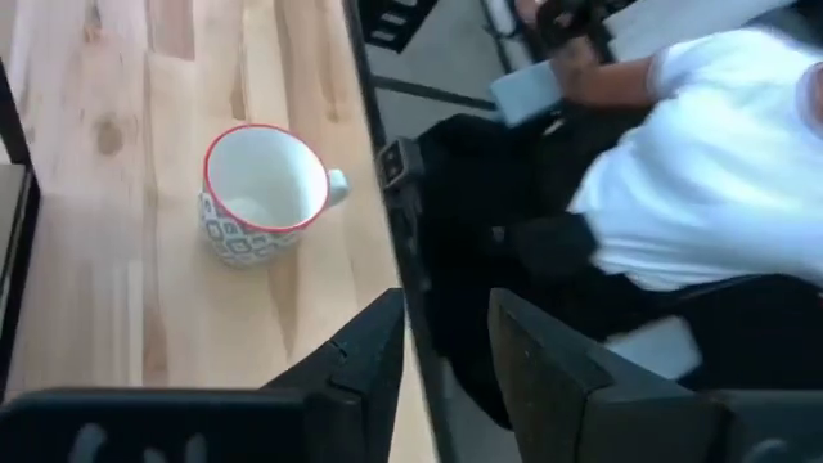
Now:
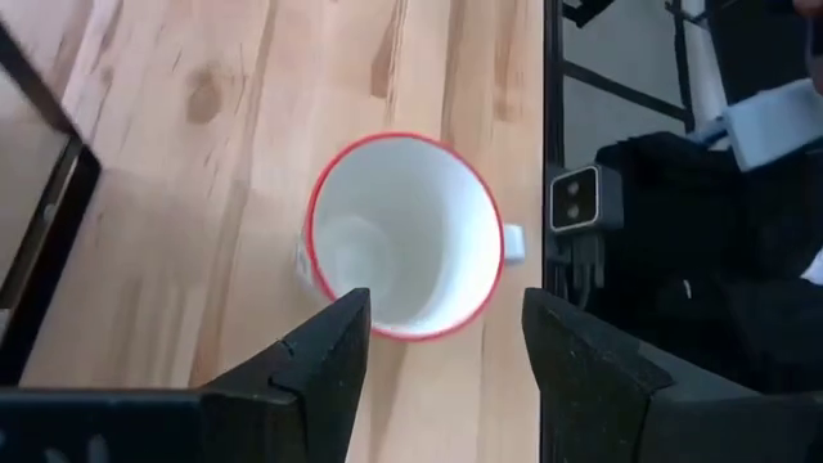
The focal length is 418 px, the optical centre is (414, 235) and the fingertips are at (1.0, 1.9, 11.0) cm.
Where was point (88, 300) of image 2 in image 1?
[53, 289]
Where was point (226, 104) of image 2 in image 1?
[127, 139]
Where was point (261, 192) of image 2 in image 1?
[168, 194]
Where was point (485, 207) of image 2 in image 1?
[314, 161]
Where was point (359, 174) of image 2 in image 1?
[234, 154]
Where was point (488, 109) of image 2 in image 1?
[322, 118]
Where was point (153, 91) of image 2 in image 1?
[69, 139]
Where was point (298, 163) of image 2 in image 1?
[192, 172]
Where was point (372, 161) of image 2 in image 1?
[240, 145]
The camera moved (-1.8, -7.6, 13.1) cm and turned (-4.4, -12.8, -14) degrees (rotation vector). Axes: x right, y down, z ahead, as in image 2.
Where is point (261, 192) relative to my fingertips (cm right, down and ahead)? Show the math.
Match in image 1: (168, 194)
Lens distortion: small
With the camera's turn undone = (168, 194) rotated by (4.4, 12.8, 14) degrees = (296, 124)
Parallax in y = 124 − 192 = -68 px
Pixels from centre = 124 − 235 = -111 px
Depth = (focal length × move down − pixels from centre × move ahead) ÷ parallax = (418 × (-7.6) − (-111) × 13.1) ÷ (-68) = (-3176.8 − (-1454.1)) ÷ (-68) = -1722.7 ÷ (-68) = 25.3 cm
Right of the camera = (x − centre x) × depth ÷ focal length = (261 − 414) × 25.3 ÷ 418 = -9.3 cm
Down from the camera = (y − centre y) × depth ÷ focal length = (192 − 235) × 25.3 ÷ 418 = -2.6 cm
From the fingertips = (right, down, depth) − fingertips = (-9.3, -2.6, 25.3) − (1.0, 1.9, 11.0) = (-10.3, -4.5, 14.3) cm
Would closing now pinch that exact spot? no
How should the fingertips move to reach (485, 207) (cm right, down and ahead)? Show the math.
Match in image 1: (314, 161)
Lens distortion: small
With the camera's turn undone = (314, 161) rotated by (4.4, 12.8, 14) degrees = (432, 119)
Parallax in y = 119 − 207 = -88 px
Pixels from centre = 119 − 235 = -116 px
Depth = (focal length × move down − pixels from centre × move ahead) ÷ parallax = (418 × (-7.6) − (-116) × 13.1) ÷ (-88) = (-3176.8 − (-1519.6)) ÷ (-88) = -1657.2 ÷ (-88) = 18.8 cm
Right of the camera = (x − centre x) × depth ÷ focal length = (485 − 414) × 18.8 ÷ 418 = 3.2 cm
Down from the camera = (y − centre y) × depth ÷ focal length = (207 − 235) × 18.8 ÷ 418 = -1.3 cm
From the fingertips = (right, down, depth) − fingertips = (3.2, -1.3, 18.8) − (1.0, 1.9, 11.0) = (2.2, -3.2, 7.8) cm
Would closing now pinch that exact spot? no
